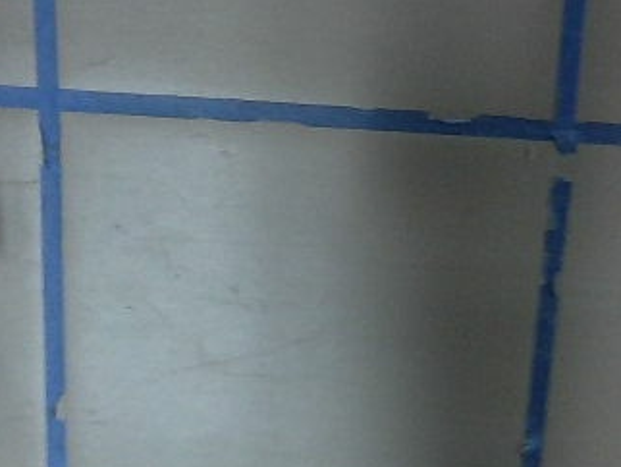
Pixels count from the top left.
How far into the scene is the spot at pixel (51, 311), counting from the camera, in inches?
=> 16.6 in, roughly.
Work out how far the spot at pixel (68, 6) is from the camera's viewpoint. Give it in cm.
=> Estimated at 39.1 cm.
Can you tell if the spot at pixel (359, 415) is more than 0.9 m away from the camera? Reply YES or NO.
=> NO.
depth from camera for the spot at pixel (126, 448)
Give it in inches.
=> 17.2 in from the camera.
